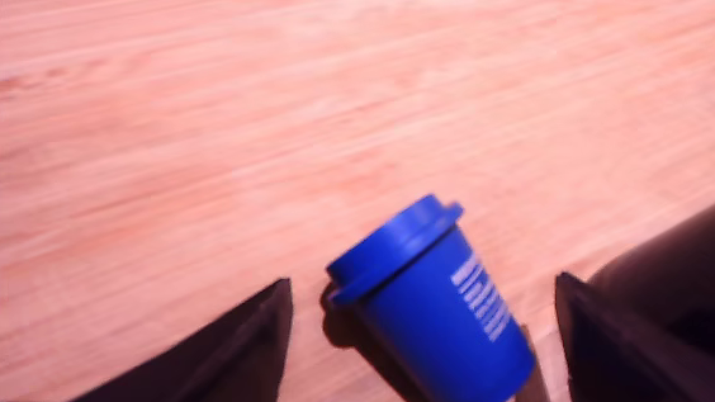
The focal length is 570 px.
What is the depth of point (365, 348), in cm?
14.0
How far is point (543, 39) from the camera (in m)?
0.206
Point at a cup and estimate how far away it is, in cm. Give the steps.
Location: (412, 279)
Endpoints: (378, 230), (506, 400)
Span in pixels = sqrt((506 - 378)**2 + (400 - 230)**2) = 213 px
Actual span ~ 4.4 cm
Distance = focal length * actual span / span in pixels = 570 * 4.4 / 213 = 11.8 cm
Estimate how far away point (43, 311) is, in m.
0.124
